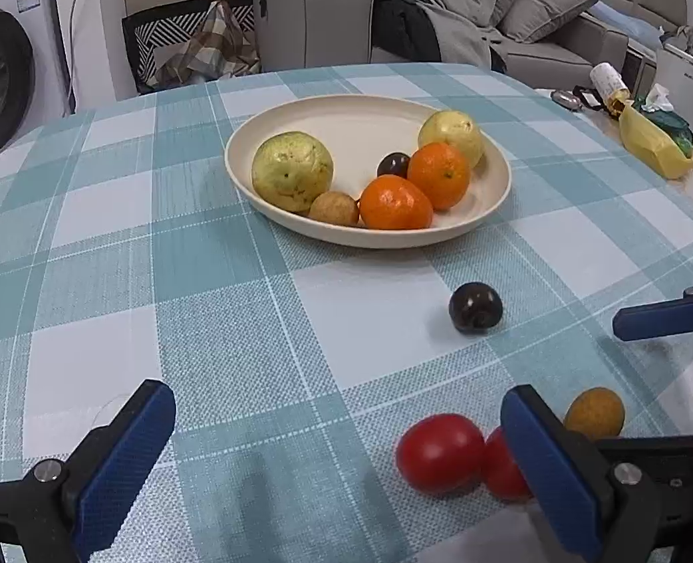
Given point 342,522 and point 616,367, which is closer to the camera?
point 342,522

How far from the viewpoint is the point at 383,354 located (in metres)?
0.227

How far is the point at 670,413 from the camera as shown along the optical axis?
0.636 feet

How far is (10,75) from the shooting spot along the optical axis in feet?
2.898

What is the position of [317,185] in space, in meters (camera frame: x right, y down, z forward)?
(-0.020, -0.066, 0.274)

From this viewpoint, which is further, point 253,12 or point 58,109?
point 253,12

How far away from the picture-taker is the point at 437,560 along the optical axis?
0.486ft

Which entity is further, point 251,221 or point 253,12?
point 253,12

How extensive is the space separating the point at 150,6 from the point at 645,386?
2115 mm

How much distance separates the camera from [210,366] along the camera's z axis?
214 millimetres

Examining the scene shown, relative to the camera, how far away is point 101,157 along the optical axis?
375 mm

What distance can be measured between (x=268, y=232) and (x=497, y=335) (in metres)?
0.174

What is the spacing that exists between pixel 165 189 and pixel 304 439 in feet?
0.833

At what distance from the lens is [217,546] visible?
5.80 inches

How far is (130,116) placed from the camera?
1.472 ft

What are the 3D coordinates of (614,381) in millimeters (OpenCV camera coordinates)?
(170, 64, 214)

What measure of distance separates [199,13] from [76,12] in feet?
2.217

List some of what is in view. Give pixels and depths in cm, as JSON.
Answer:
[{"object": "small dark fruit", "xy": [394, 163], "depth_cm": 31.8}, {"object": "brown-yellow fruit", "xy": [594, 413], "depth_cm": 16.7}, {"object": "grey sofa", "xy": [541, 63], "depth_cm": 135.7}]
